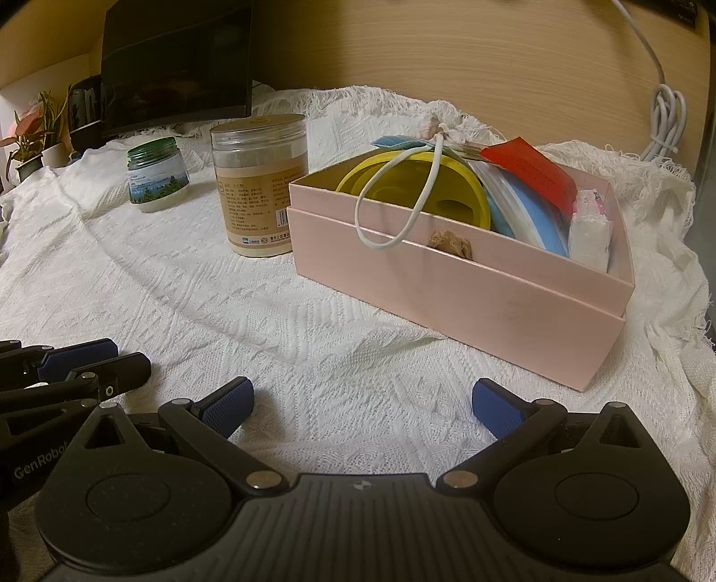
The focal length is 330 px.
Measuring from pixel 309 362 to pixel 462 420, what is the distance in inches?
3.21

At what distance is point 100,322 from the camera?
192mm

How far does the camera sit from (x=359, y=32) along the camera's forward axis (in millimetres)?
363

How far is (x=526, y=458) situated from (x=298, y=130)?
0.236 m

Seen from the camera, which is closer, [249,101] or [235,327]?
[235,327]

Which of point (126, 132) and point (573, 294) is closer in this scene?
point (573, 294)

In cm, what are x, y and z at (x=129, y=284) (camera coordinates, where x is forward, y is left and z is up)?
(22.5, 18.8, 1.8)

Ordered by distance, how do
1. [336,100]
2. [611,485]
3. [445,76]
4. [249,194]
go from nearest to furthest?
[611,485] → [249,194] → [445,76] → [336,100]

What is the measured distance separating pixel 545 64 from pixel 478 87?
9.2cm

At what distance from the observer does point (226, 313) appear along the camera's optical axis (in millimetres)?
202

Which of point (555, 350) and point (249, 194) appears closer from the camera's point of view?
point (555, 350)

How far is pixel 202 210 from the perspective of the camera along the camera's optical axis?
13.03 inches

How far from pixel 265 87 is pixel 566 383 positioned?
1.955 feet

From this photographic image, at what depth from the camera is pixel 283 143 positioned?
0.706 feet

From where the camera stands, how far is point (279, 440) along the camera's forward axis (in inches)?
5.40

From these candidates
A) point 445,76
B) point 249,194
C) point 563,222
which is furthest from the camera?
point 445,76

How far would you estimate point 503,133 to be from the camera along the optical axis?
0.343 m

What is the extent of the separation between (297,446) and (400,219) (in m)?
0.116

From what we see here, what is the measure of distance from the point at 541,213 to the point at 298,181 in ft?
0.484

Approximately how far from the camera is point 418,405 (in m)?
0.152

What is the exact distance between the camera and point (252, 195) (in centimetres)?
22.9

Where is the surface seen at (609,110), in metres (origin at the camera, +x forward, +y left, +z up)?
(0.248, -0.270, 0.215)

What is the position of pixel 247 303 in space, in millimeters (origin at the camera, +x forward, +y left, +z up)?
(209, 74, 3)
